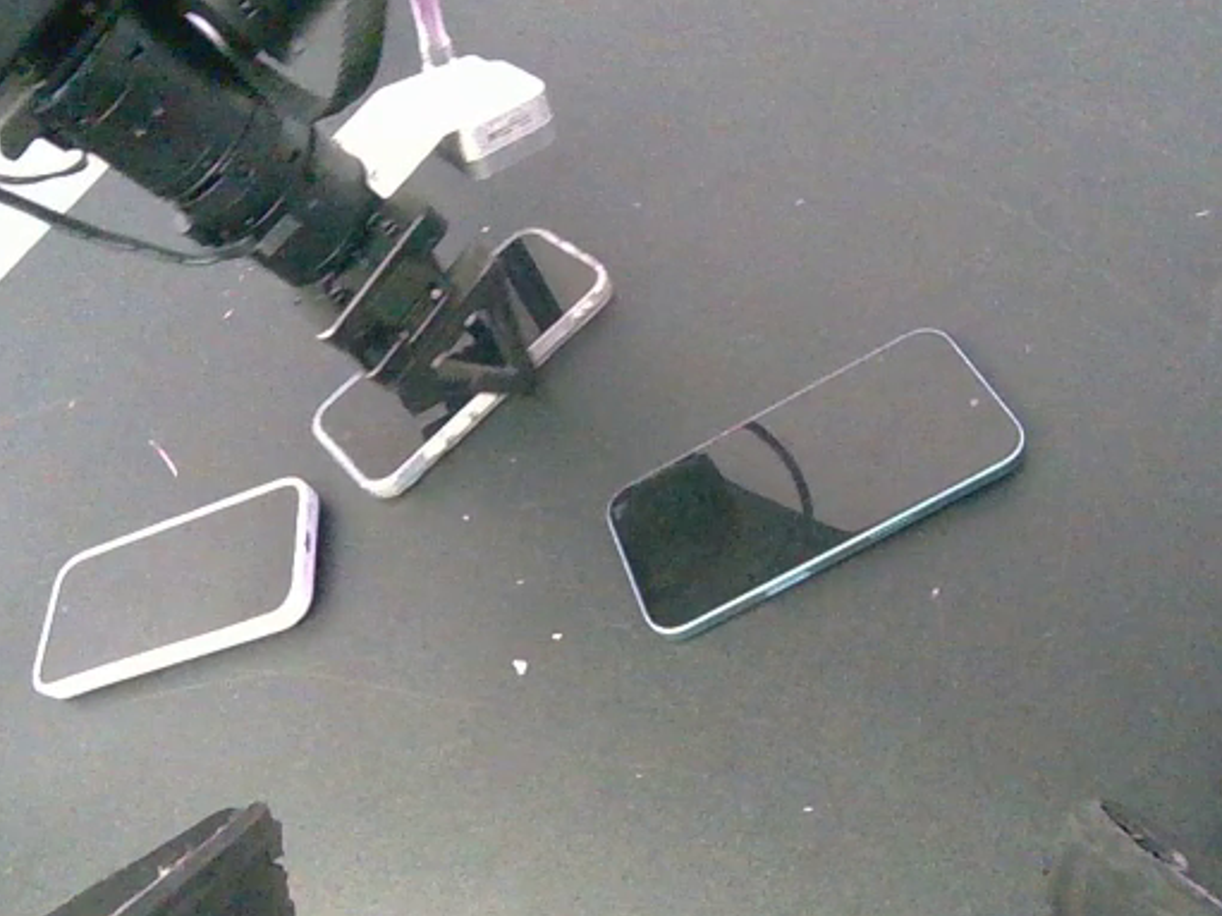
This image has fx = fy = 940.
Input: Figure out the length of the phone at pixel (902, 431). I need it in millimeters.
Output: 147 mm
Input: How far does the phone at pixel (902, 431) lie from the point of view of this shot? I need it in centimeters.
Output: 33.9 cm
